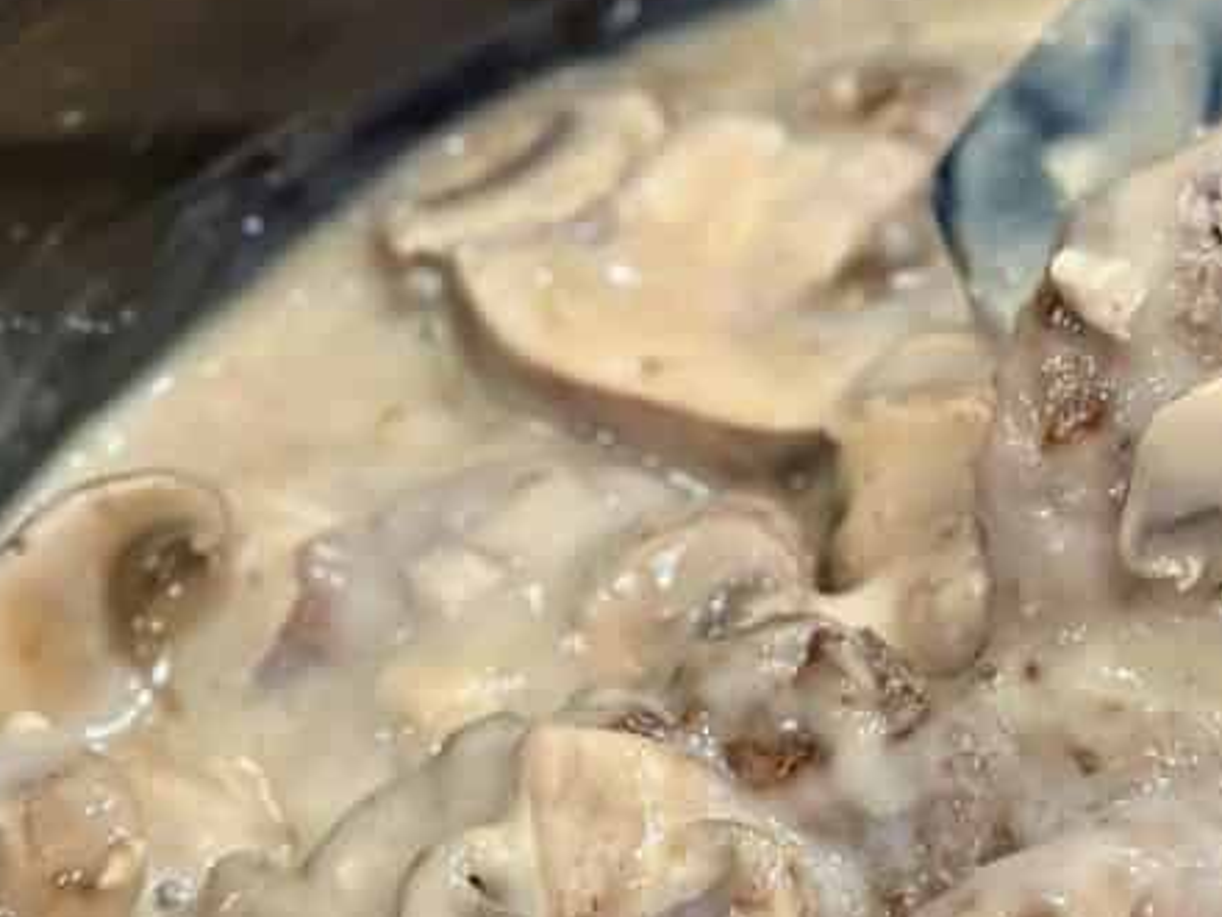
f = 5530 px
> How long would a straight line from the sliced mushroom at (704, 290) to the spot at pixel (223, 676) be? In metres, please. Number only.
0.056
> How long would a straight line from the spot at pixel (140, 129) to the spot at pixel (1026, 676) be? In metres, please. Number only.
0.105
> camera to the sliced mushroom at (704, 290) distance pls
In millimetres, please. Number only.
489
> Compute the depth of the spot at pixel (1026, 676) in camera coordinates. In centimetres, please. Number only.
43.0
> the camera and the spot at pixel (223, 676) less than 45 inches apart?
yes
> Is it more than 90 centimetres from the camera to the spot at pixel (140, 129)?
no
